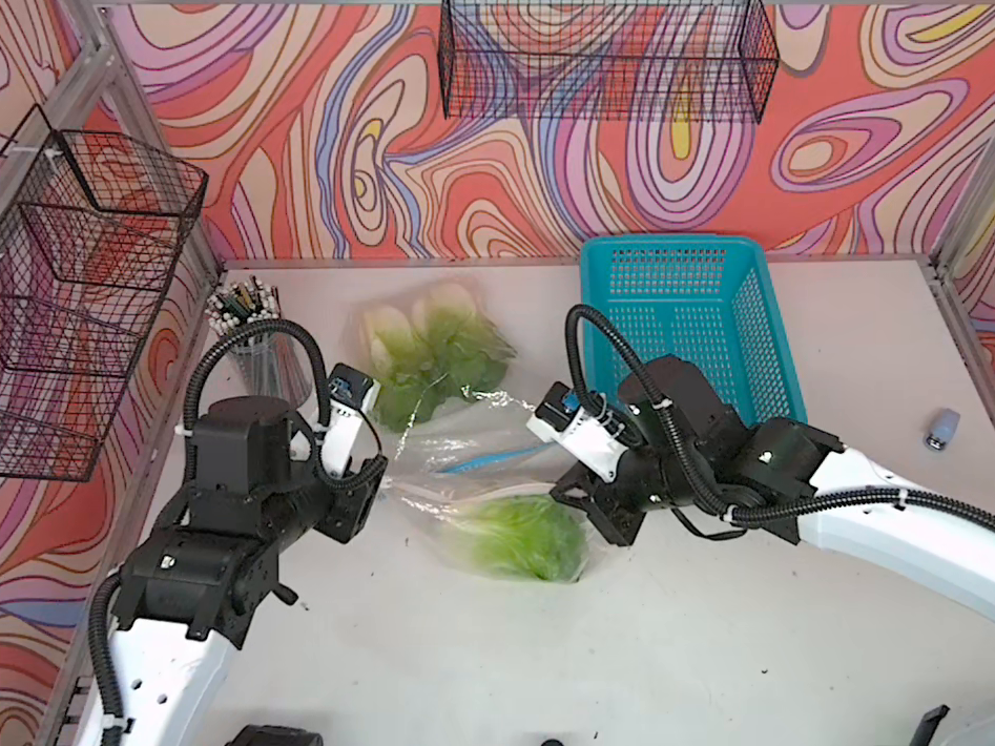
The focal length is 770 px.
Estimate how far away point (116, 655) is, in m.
0.460
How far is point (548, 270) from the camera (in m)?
1.253
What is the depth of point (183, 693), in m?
0.450
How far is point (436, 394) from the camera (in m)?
0.978
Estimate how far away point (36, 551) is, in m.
0.850
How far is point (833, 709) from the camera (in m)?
0.828
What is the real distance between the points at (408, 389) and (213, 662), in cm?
52.8
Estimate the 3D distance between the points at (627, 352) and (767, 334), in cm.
51.4
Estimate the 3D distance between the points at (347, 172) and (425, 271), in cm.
20.6
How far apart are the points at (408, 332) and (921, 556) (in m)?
0.701
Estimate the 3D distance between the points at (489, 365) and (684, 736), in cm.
50.1
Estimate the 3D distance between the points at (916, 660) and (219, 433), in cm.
76.5
